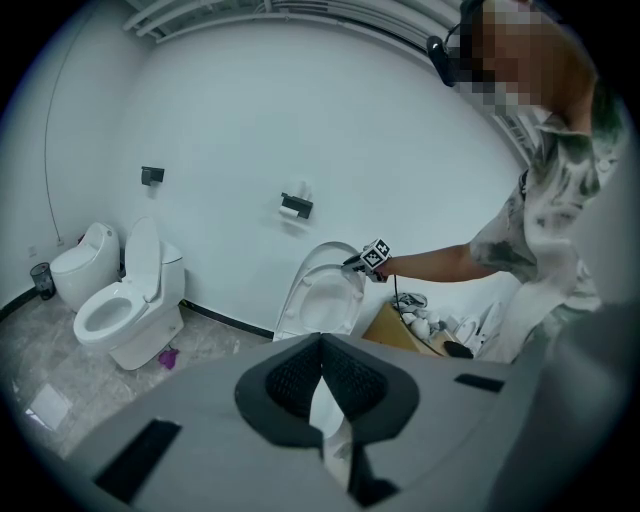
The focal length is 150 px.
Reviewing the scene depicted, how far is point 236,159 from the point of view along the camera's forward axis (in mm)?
761

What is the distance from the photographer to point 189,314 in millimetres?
1041

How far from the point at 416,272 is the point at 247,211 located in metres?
0.94

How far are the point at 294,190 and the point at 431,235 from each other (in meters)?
0.97

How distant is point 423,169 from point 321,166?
2.203 ft

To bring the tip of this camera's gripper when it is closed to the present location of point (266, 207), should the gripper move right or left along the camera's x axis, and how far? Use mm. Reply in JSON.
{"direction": "left", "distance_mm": 336}

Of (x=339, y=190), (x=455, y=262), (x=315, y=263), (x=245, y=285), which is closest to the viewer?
(x=455, y=262)

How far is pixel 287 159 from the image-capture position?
0.78 meters

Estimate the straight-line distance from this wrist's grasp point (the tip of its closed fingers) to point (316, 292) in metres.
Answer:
0.68

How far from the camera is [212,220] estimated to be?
869 millimetres

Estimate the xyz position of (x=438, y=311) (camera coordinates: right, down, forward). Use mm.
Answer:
(1097, 516, 1152)

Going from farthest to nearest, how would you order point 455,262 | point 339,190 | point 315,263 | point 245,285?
point 245,285 > point 339,190 > point 315,263 > point 455,262

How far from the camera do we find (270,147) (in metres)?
0.75

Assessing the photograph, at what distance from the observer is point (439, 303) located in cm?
112.3

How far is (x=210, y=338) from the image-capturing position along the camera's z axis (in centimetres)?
94.8

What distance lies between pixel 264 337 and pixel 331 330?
0.72 m

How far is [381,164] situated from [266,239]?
0.85m

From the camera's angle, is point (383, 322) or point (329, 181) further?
point (383, 322)

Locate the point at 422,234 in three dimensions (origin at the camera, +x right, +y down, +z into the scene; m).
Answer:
(0.711, -0.152, 0.933)

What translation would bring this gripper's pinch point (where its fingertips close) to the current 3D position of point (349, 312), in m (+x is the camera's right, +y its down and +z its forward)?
(0.152, 0.259, 0.689)

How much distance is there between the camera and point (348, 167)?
0.80 m

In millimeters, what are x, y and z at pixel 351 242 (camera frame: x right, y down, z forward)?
(195, -87, 941)

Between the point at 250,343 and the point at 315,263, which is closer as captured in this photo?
the point at 315,263

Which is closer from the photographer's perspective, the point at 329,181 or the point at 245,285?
the point at 329,181

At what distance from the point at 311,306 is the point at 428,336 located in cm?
79.1

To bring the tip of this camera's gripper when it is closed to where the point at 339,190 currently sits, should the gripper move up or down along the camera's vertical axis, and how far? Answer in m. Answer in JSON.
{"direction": "up", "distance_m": 0.440}

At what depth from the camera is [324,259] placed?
2.464ft
